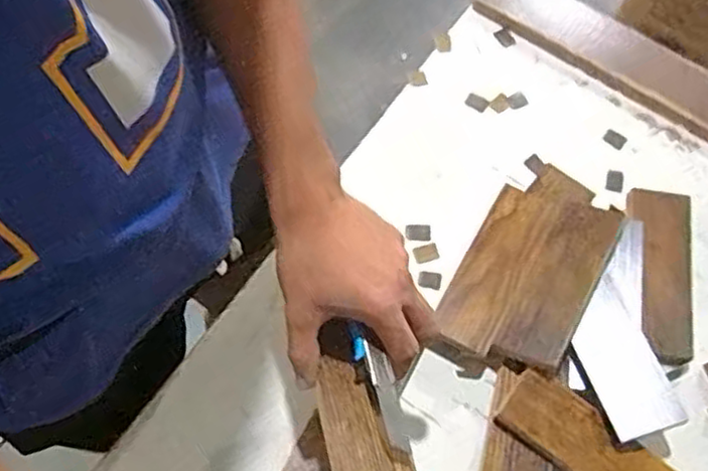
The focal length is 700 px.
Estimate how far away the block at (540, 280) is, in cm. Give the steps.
Edge pixels: (570, 177), (472, 371)
Actual span ≈ 20.9 cm
Span in the image = sqrt((570 - 472)^2 + (371 - 177)^2) = 217 px
Depth = focal length * actual span / span in the image = 700 * 20.9 / 217 = 67.4 cm
